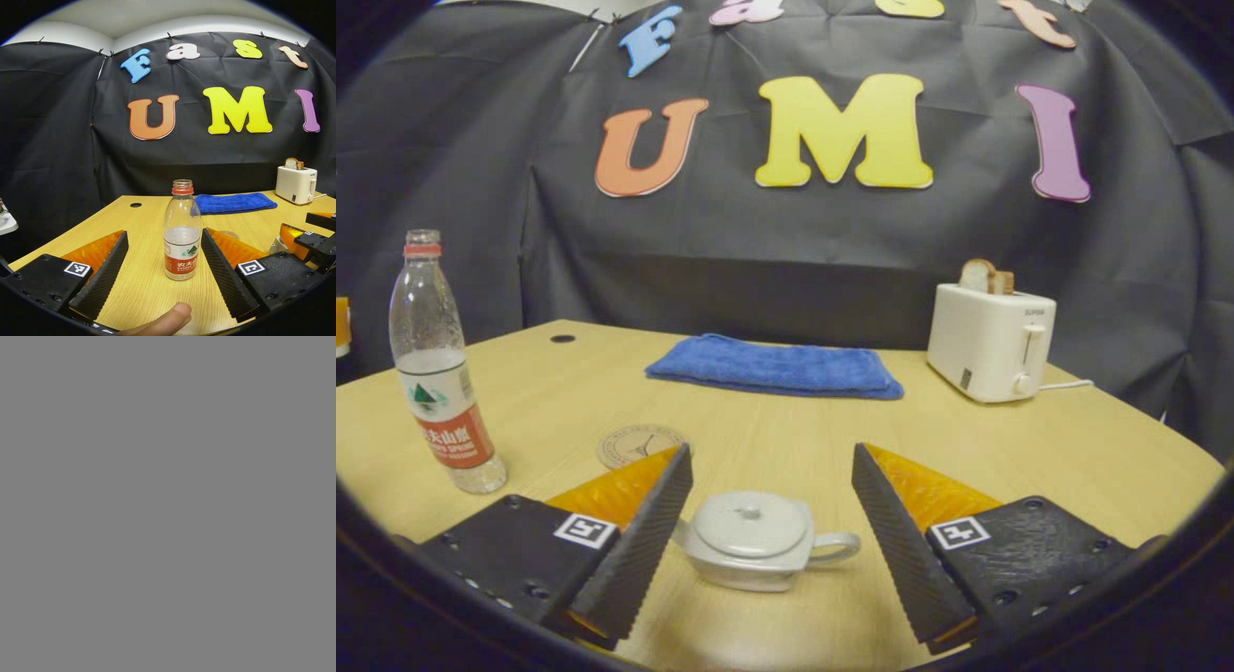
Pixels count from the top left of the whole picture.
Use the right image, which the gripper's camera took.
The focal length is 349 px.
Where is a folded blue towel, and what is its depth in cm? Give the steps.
Position in the image: (776, 367)
Edges: (665, 355), (894, 380)
Size in pixels = sqrt((894 - 665)**2 + (380 - 355)**2) = 230 px
True size ~ 33.3 cm
Distance from the camera = focal length * true size / size in pixels = 349 * 33.3 / 230 = 50.5 cm
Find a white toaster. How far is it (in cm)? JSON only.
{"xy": [991, 341], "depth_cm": 38.5}
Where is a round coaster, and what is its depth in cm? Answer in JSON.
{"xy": [638, 443], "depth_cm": 29.4}
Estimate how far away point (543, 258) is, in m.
0.749
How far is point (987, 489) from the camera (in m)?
0.222
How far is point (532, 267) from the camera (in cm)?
74.5
